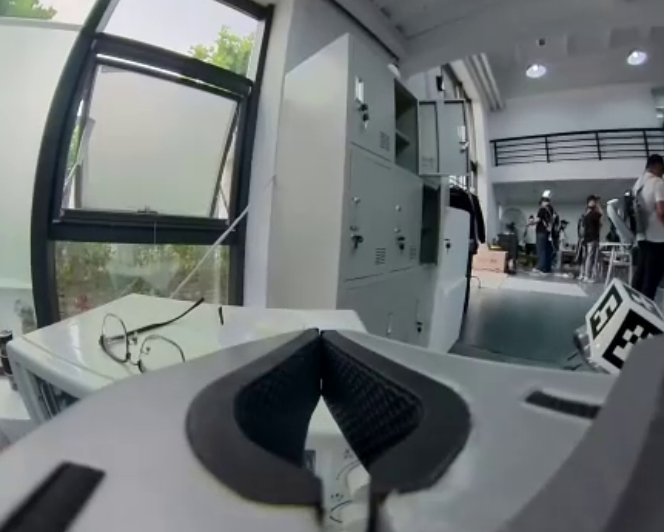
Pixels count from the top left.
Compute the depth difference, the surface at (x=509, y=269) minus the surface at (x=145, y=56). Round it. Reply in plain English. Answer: Roughly 3.81 m farther from the camera.
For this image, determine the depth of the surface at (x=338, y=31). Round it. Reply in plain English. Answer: Depth: 1.04 m.
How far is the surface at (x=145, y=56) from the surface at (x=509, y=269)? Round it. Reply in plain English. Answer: Looks like 6.10 m.
